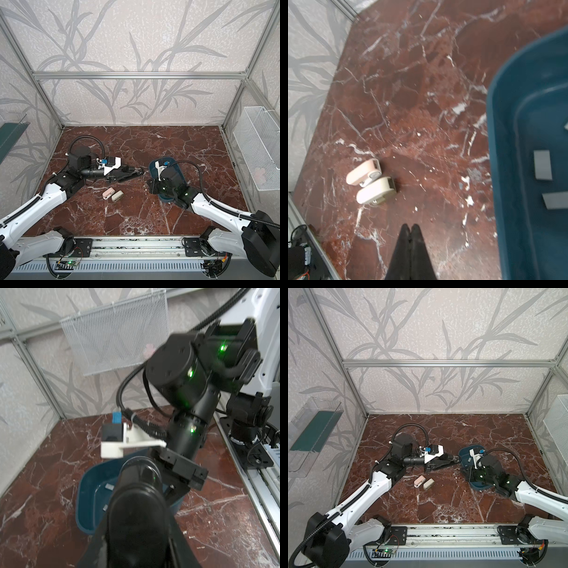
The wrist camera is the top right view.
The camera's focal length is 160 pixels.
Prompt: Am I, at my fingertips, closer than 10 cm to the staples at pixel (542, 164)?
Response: no

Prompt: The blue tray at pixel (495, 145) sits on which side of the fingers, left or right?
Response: right

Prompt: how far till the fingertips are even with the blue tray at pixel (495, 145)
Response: 2.3 in

